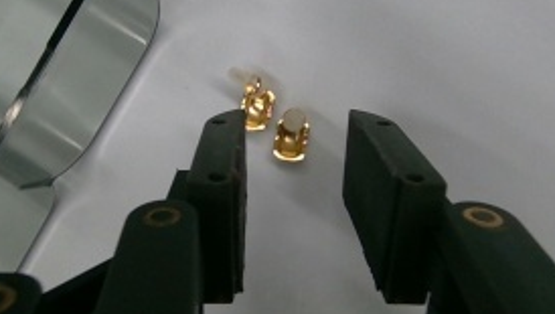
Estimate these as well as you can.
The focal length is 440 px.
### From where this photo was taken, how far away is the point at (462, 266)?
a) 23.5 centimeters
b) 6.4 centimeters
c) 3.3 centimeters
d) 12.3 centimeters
b

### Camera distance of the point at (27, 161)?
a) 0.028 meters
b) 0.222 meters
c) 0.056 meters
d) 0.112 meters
d

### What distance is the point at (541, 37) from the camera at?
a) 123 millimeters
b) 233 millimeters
a

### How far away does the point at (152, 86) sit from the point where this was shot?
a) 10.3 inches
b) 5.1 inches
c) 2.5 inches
b

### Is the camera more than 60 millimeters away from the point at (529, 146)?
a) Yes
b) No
a

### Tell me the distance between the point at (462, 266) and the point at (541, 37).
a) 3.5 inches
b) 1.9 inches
a

